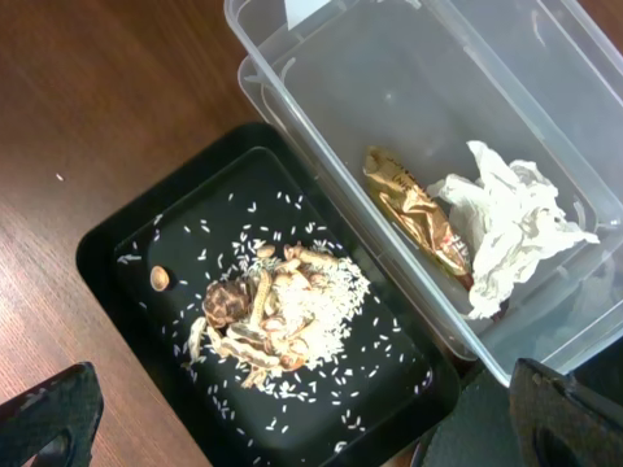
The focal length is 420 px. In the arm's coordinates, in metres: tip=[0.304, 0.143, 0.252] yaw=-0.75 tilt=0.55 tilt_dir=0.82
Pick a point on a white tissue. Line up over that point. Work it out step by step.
White tissue: at (515, 221)
Going straight down, the gripper lands at: (307, 305)
Error right in the image ≈ 0.155 m
Error up in the image ≈ 0.065 m
Image right, in the arm's axes = (cos(yaw), sin(yaw)) = (cos(-0.75), sin(-0.75)) = (0.732, -0.682)
Image up, in the arm's axes = (-sin(yaw), cos(yaw)) = (0.682, 0.732)
Move = error right * image right + error up * image up = 0.155 * (0.732, -0.682) + 0.065 * (0.682, 0.732) = (0.158, -0.058) m
Target = tip + move = (0.304, 0.143) + (0.158, -0.058) = (0.462, 0.085) m
Distance to move = sqrt(0.158^2 + (-0.058)^2) = 0.168 m
Lined up to begin with (within 0.02 m)? 0.168 >= 0.02, so no
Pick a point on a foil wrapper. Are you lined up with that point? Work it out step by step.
Foil wrapper: at (412, 214)
Going straight down, the gripper lands at: (307, 305)
Error right in the image ≈ 0.082 m
Error up in the image ≈ 0.072 m
Image right, in the arm's axes = (cos(yaw), sin(yaw)) = (cos(-0.75), sin(-0.75)) = (0.732, -0.682)
Image up, in the arm's axes = (-sin(yaw), cos(yaw)) = (0.682, 0.732)
Move = error right * image right + error up * image up = 0.082 * (0.732, -0.682) + 0.072 * (0.682, 0.732) = (0.109, -0.003) m
Target = tip + move = (0.304, 0.143) + (0.109, -0.003) = (0.413, 0.140) m
Distance to move = sqrt(0.109^2 + (-0.003)^2) = 0.109 m
Lined up (within 0.02 m)? 0.109 >= 0.02, so no
